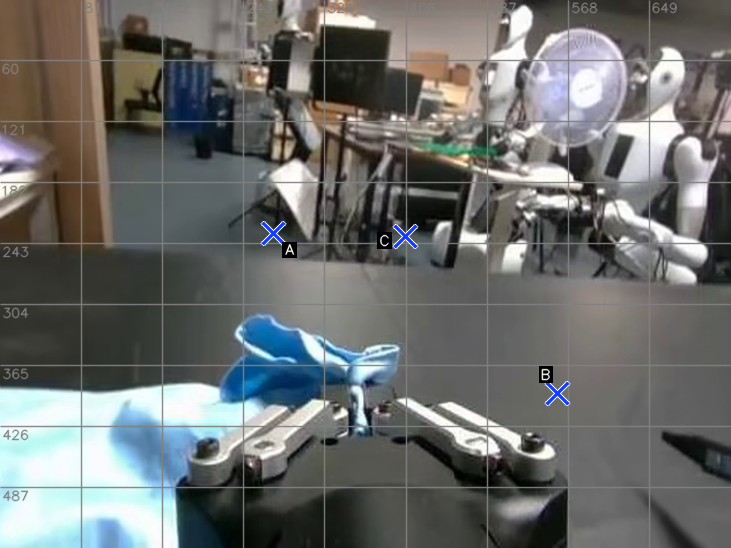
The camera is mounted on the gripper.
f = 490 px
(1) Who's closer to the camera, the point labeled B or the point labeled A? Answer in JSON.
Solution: {"result": "point labeled B"}
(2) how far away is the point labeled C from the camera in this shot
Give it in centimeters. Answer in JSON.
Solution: {"result_cm": 379}
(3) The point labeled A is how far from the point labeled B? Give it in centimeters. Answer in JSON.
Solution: {"result_cm": 305}
